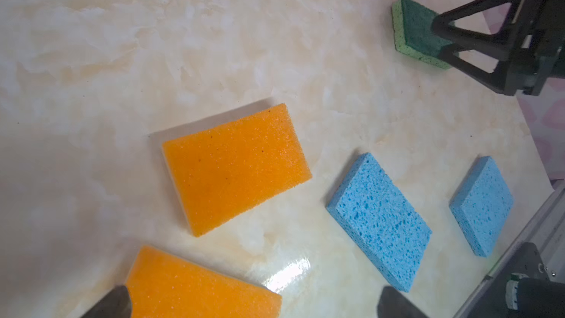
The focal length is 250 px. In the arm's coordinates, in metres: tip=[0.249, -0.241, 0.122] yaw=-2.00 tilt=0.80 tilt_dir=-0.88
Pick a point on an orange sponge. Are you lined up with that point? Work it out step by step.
Orange sponge: at (235, 164)
Going straight down, the gripper lands at: (193, 263)
Gap right in the picture ≈ 0.029 m
Gap up in the picture ≈ 0.069 m
Picture right, in the arm's axes = (cos(yaw), sin(yaw)) = (cos(-2.00), sin(-2.00)) = (-0.416, -0.909)
Picture up, in the arm's axes = (-sin(yaw), cos(yaw)) = (0.909, -0.416)
Move = gap right · picture right + gap up · picture up = 0.029 · (-0.416, -0.909) + 0.069 · (0.909, -0.416) = (0.051, -0.055) m
New position = tip + move = (0.249, -0.241) + (0.051, -0.055) = (0.300, -0.296) m
Distance to move = √(0.051² + (-0.055)²) = 0.075 m
Lined up (within 0.02 m)? 0.075 ≥ 0.02, so no
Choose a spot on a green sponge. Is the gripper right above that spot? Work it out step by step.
Green sponge: at (419, 44)
Going straight down, the gripper lands at: (193, 263)
Gap right in the picture ≈ 0.291 m
Gap up in the picture ≈ 0.241 m
Picture right, in the arm's axes = (cos(yaw), sin(yaw)) = (cos(-2.00), sin(-2.00)) = (-0.416, -0.909)
Picture up, in the arm's axes = (-sin(yaw), cos(yaw)) = (0.909, -0.416)
Move = gap right · picture right + gap up · picture up = 0.291 · (-0.416, -0.909) + 0.241 · (0.909, -0.416) = (0.098, -0.365) m
New position = tip + move = (0.249, -0.241) + (0.098, -0.365) = (0.347, -0.606) m
Distance to move = √(0.098² + (-0.365)²) = 0.378 m
Lined up (within 0.02 m)? 0.378 ≥ 0.02, so no
